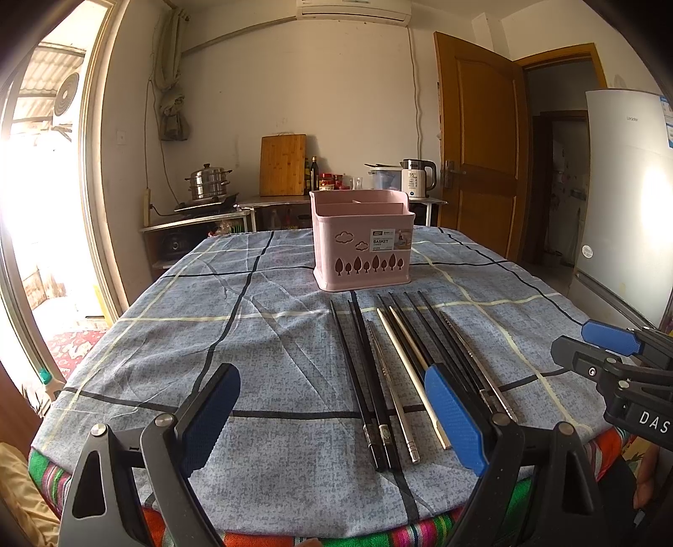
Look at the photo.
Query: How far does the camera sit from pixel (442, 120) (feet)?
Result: around 4.0 feet
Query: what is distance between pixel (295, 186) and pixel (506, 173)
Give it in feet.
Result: around 4.9 feet
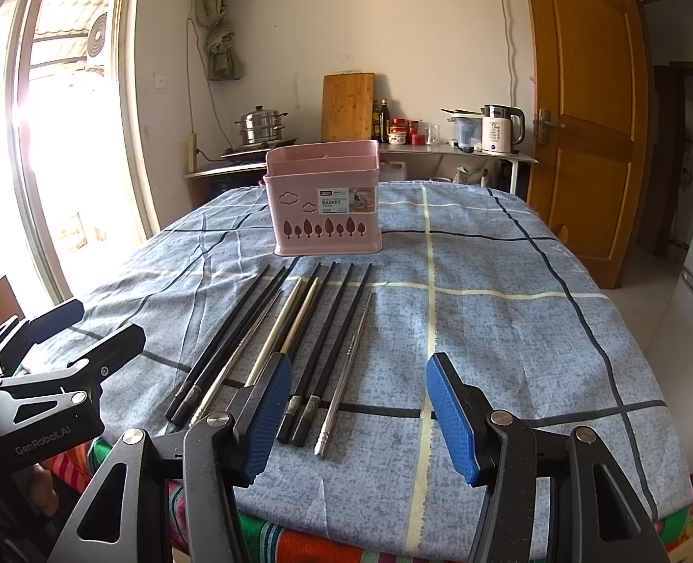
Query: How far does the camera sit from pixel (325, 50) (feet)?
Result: around 4.7 feet
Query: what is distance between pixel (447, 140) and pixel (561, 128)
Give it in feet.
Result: around 2.2 feet
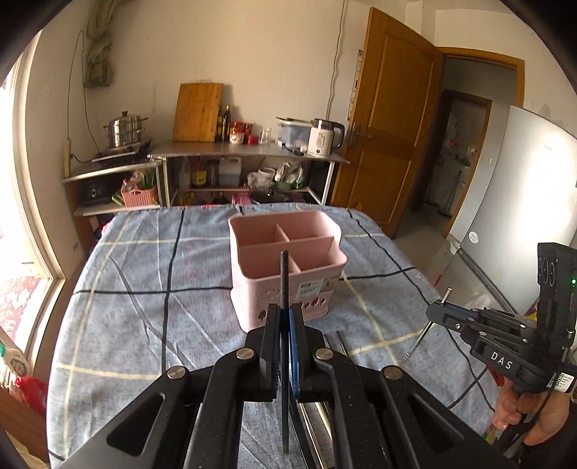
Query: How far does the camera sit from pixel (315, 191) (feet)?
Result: around 5.3 feet
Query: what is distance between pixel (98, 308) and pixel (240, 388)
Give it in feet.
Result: around 1.2 feet
